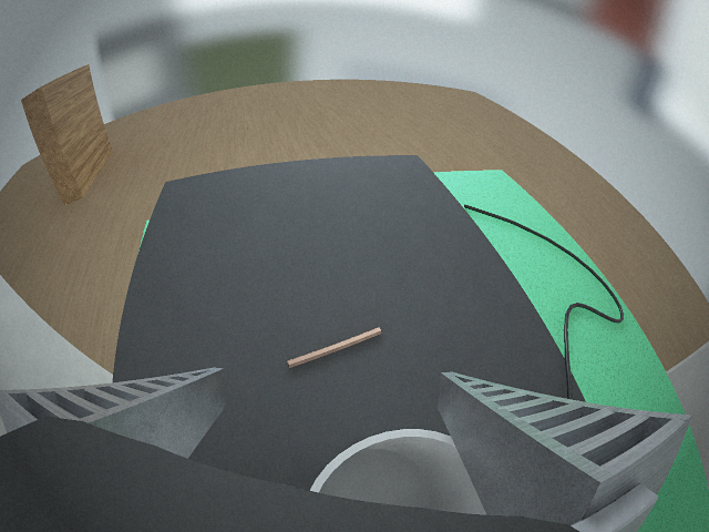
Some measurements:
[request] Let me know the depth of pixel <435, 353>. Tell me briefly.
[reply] Roughly 19.6 centimeters.
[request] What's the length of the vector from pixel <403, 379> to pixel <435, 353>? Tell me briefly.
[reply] Somewhere around 3.4 centimeters.
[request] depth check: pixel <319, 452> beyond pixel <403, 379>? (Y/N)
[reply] N
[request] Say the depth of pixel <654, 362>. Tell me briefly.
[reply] Looks like 18.7 centimeters.
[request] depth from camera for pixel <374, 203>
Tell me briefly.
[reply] 30.9 centimeters, roughly.
